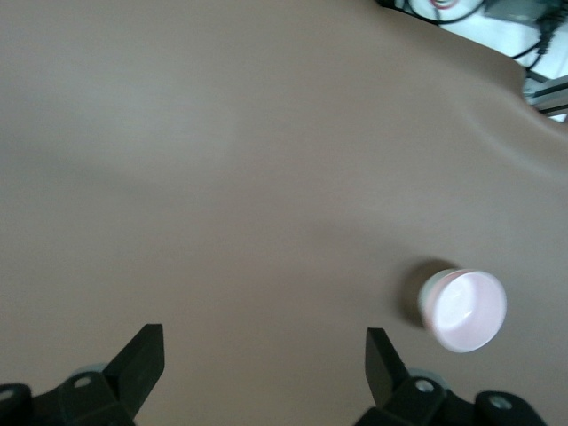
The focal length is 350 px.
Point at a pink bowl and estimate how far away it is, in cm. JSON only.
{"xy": [464, 310], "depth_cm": 53.1}
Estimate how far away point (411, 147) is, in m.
0.520
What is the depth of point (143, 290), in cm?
53.3
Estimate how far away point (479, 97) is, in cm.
51.2
